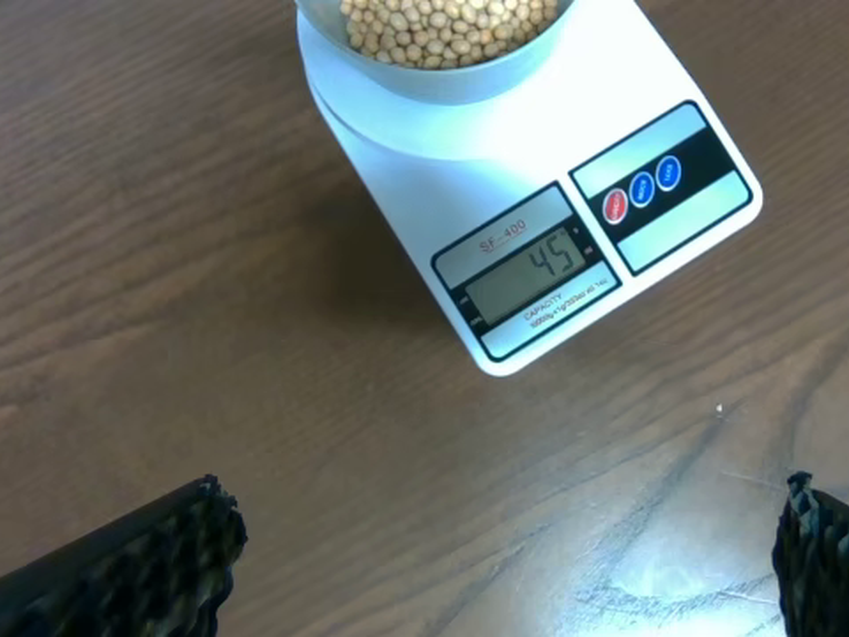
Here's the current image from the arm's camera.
Prompt: What tool-frame translation puts the tip on the bowl at pixel (420,87)?
a) right by 3.5 cm, down by 5.5 cm and forward by 16.6 cm b) right by 3.5 cm, up by 5.5 cm and forward by 16.6 cm c) left by 3.5 cm, up by 5.5 cm and forward by 16.6 cm d) left by 3.5 cm, down by 5.5 cm and forward by 16.6 cm
Response: c)

Prompt: Tell me the sideways distance I'd have to cover to line up with the scale at pixel (667,230).
a) right by 7.0 cm b) left by 7.0 cm
Response: a)

Prompt: How far ahead, along the approach direction, is the scale at pixel (667,230) from the gripper fingers?
a) 17.8 cm b) 29.8 cm
Response: a)

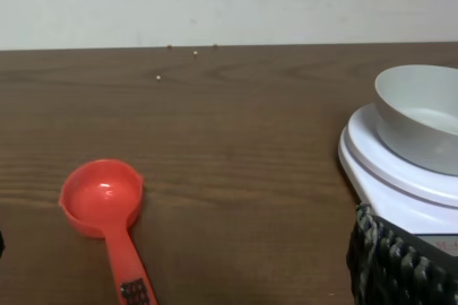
Prompt: Tell me the sideways distance I'd have to cover to line up with the pale blue-grey bowl at pixel (452,116).
a) right by 26.0 cm b) left by 26.0 cm
Response: a)

Prompt: How far ahead, along the approach direction, is the red scoop at pixel (105,206) from the gripper fingers?
a) 16.2 cm b) 27.0 cm
Response: a)

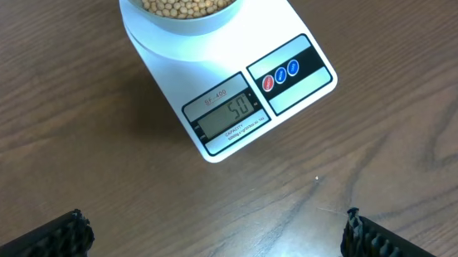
Prompt: Tell me the sideways distance I'd have to cover to line up with the bowl at pixel (186,11).
a) left by 2.8 cm b) right by 2.8 cm
Response: a)

Prompt: How far ahead, along the approach direction, is the bowl at pixel (186,11) from the gripper fingers?
a) 50.1 cm b) 30.6 cm c) 82.3 cm d) 18.6 cm
Response: d)

